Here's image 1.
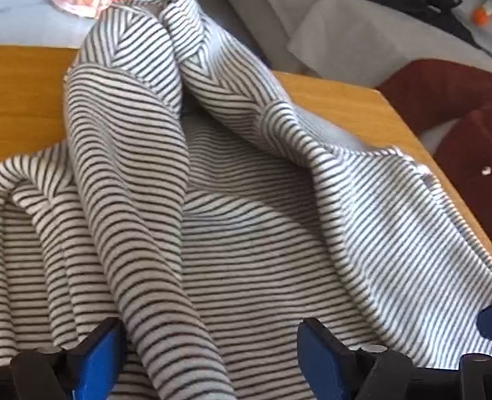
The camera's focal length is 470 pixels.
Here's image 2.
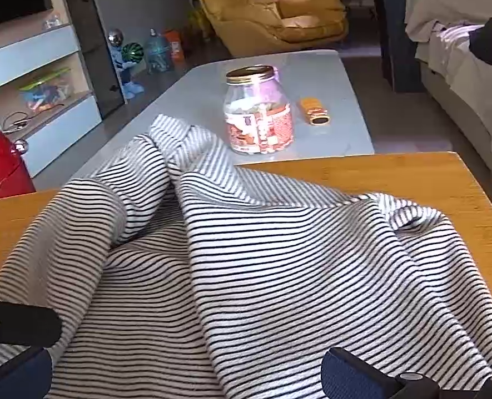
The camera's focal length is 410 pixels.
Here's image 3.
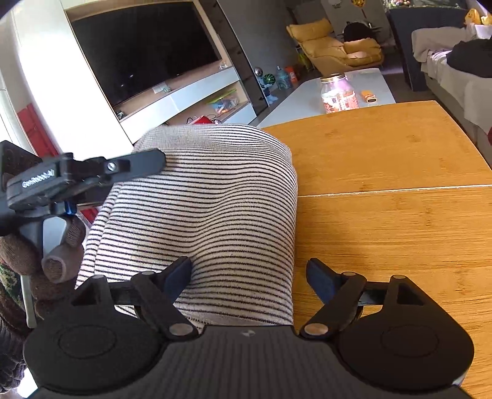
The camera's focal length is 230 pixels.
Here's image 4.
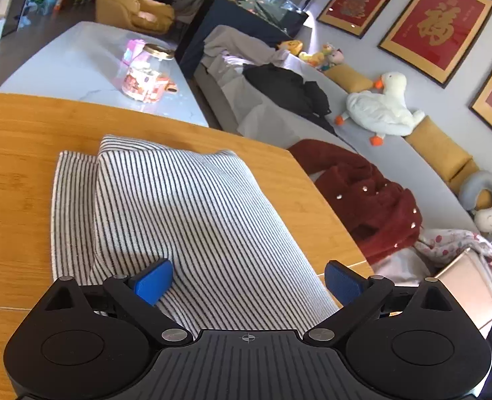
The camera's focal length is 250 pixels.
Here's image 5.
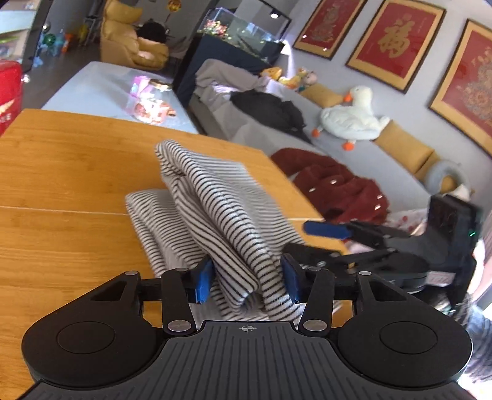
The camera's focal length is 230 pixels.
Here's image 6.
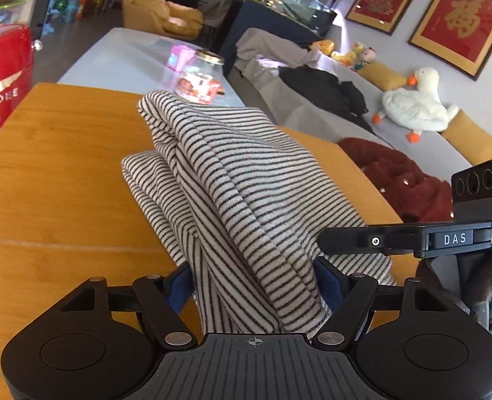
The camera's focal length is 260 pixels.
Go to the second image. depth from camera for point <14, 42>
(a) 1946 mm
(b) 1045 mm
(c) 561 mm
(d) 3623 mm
a

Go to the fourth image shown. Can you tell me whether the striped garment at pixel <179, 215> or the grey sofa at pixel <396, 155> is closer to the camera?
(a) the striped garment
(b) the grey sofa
a

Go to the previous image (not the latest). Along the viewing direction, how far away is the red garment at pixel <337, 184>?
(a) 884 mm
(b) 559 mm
a

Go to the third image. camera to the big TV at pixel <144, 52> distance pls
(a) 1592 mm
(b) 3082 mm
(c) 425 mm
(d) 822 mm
a

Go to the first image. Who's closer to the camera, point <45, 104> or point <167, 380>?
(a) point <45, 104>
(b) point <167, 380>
b

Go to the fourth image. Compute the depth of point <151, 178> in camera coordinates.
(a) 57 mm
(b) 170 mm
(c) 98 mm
b

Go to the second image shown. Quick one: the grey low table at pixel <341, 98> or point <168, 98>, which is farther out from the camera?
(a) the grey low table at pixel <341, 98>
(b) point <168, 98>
b

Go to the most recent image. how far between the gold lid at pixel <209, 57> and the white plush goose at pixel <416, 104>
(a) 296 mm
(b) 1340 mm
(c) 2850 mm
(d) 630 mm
b

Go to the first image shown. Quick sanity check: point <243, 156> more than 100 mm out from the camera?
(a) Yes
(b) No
a

